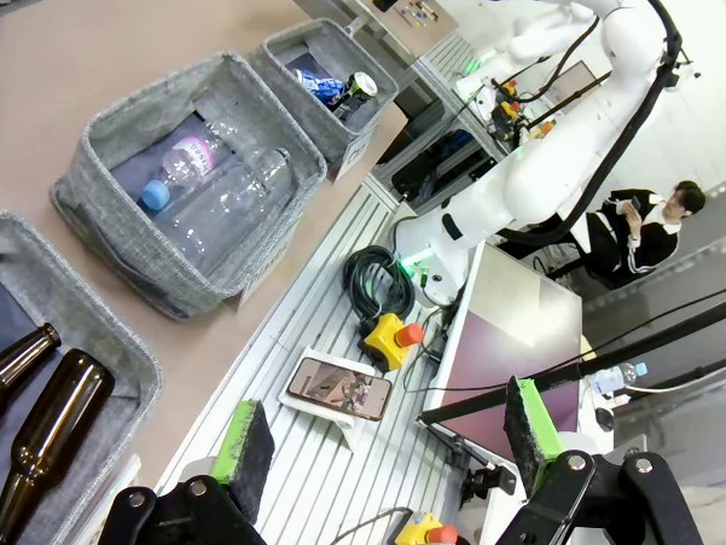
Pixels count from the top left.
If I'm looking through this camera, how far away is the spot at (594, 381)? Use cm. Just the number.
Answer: 113.7
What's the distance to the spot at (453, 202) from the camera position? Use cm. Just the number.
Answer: 86.9
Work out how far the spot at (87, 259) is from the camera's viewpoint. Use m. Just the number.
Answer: 0.393
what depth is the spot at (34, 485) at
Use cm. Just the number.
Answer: 24.5
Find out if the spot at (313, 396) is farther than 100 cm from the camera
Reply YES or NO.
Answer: NO
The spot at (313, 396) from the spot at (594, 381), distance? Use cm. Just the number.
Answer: 92.3
